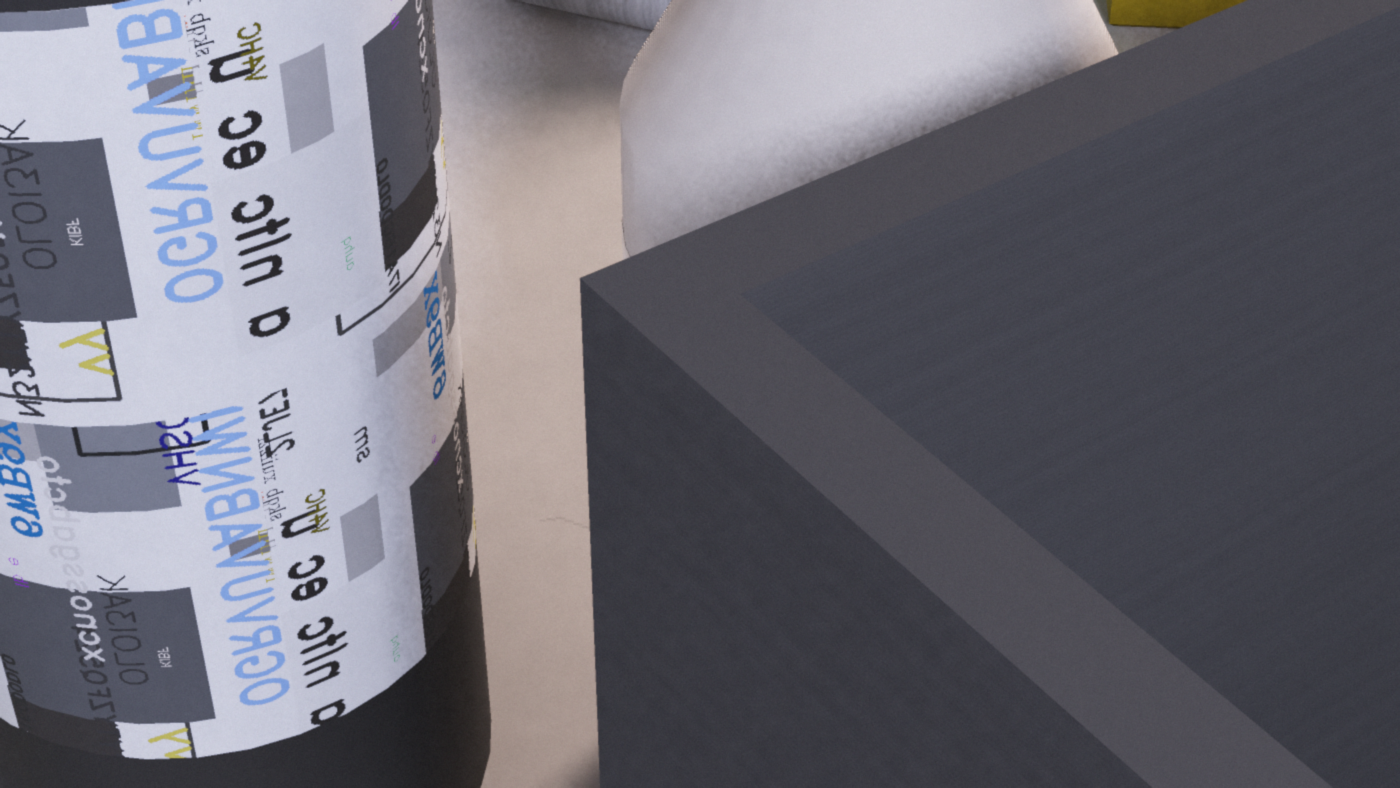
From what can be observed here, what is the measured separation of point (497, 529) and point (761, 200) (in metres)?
0.15

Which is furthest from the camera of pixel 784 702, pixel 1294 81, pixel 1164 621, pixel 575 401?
pixel 575 401

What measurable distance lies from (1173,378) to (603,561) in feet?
0.18

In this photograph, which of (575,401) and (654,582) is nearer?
(654,582)

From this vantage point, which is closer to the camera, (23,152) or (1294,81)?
(1294,81)

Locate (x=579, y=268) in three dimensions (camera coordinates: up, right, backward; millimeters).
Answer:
(24, -23, -446)

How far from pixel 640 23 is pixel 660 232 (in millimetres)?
251

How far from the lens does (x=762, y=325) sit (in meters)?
0.16

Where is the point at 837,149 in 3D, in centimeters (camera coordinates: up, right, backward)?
(2.6, 1.5, -24.8)

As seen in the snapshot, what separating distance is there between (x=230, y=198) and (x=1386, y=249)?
119 millimetres

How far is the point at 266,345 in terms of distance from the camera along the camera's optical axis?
261 millimetres

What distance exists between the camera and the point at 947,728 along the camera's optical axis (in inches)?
5.55

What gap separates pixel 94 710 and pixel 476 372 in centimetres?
14.1

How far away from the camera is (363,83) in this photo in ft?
0.83

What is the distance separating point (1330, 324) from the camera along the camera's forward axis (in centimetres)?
21.0

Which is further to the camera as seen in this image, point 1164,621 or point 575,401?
point 575,401

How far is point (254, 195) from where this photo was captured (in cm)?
24.9

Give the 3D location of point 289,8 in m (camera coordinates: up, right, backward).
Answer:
(0.040, -0.043, -0.239)

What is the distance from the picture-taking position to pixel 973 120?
6.91 inches

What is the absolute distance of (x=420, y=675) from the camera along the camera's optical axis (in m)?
0.31

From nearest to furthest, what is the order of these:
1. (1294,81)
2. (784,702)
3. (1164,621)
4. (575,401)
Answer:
(784,702)
(1294,81)
(1164,621)
(575,401)

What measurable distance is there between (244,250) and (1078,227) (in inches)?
4.26

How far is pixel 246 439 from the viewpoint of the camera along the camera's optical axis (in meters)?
0.27
